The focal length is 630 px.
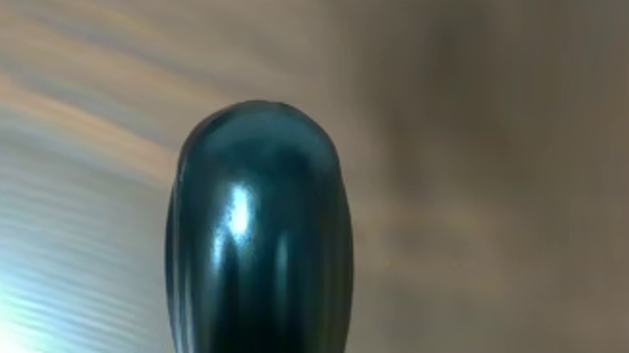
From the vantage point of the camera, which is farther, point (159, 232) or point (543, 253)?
point (543, 253)

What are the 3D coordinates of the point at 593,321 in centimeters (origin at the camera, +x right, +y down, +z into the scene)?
(12.0, 6.3, 28.1)

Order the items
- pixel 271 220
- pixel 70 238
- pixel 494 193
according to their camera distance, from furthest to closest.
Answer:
pixel 494 193 → pixel 70 238 → pixel 271 220

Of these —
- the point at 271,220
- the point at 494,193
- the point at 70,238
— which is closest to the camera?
the point at 271,220

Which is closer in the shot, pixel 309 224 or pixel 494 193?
pixel 309 224

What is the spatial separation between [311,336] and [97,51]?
19.9 centimetres

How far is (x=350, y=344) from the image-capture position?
260 millimetres

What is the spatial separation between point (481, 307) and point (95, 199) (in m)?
0.167

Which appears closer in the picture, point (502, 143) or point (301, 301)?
point (301, 301)

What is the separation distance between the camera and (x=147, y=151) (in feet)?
0.805

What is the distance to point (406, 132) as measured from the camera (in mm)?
266

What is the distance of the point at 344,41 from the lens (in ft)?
0.858

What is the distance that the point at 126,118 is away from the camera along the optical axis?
24.4 centimetres

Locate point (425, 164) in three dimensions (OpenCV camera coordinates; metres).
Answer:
(0.045, -0.005, 0.267)

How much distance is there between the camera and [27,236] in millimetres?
236

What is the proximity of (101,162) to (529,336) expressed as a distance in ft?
0.636

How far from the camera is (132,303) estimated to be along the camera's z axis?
0.797ft

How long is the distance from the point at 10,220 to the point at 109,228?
38 mm

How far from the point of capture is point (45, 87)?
0.238m

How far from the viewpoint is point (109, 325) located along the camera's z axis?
0.241 m

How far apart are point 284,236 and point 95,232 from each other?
0.618 ft

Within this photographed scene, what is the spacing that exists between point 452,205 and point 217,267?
8.22 inches

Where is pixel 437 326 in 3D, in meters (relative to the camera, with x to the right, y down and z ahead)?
(0.051, 0.064, 0.268)
